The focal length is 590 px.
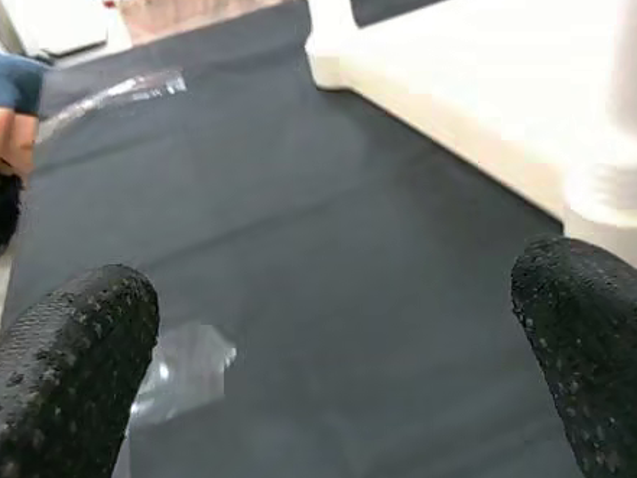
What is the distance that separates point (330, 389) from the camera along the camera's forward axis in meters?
0.244

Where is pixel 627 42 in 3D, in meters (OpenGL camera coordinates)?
(0.112, 0.072, -0.215)

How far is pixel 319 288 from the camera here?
29.7cm

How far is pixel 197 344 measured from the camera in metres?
0.280

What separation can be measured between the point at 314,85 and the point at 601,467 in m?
0.483

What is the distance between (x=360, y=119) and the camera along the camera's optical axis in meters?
0.453

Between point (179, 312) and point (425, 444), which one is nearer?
point (425, 444)

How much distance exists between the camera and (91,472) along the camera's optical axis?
7.3cm

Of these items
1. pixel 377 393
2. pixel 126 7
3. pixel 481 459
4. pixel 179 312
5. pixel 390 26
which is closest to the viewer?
pixel 481 459

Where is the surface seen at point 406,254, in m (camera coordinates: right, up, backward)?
(0.046, -0.008, -0.306)

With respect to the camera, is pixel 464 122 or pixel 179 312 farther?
pixel 464 122

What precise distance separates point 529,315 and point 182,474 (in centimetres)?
17.2

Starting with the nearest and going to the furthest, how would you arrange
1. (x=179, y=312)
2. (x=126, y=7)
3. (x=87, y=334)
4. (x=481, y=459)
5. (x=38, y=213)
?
1. (x=87, y=334)
2. (x=481, y=459)
3. (x=179, y=312)
4. (x=38, y=213)
5. (x=126, y=7)

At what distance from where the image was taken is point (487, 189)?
34.3 centimetres

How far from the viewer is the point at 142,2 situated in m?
1.190

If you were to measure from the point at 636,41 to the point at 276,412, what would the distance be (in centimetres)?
19.5

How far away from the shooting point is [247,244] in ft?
1.121

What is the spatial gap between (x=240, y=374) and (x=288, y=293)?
0.055 m

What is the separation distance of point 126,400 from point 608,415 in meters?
0.066

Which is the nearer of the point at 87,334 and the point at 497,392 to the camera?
the point at 87,334

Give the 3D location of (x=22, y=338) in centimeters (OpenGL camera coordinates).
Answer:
(-3.7, -1.2, -7.2)

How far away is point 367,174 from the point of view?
383mm

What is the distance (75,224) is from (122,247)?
0.200ft
